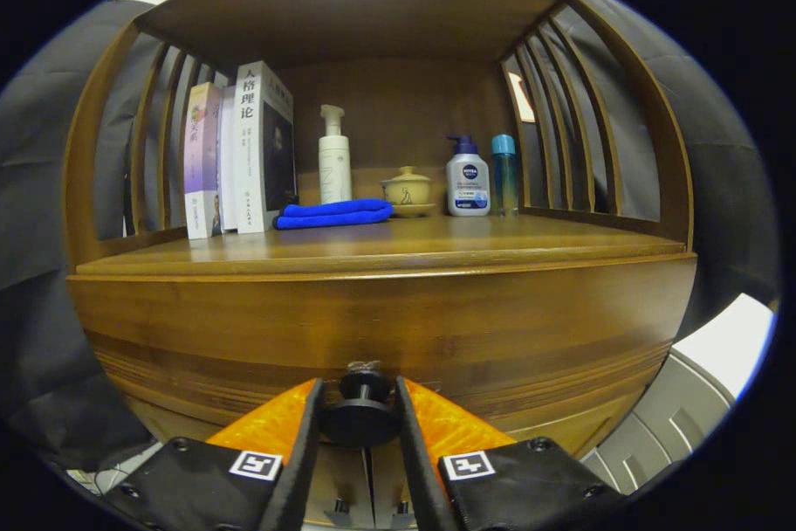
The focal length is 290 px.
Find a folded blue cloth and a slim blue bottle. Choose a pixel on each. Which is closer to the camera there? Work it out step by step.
Folded blue cloth: at (334, 213), depth ~ 32.4 cm
Slim blue bottle: at (504, 175), depth ~ 36.8 cm
Compare the depths: 32.4 < 36.8
Closer: folded blue cloth
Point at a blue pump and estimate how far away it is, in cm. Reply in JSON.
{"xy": [468, 179], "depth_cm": 37.2}
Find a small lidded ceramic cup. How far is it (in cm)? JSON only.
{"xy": [408, 191], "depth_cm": 37.9}
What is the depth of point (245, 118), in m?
0.275
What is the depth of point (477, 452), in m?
0.064
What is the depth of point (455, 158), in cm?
37.5
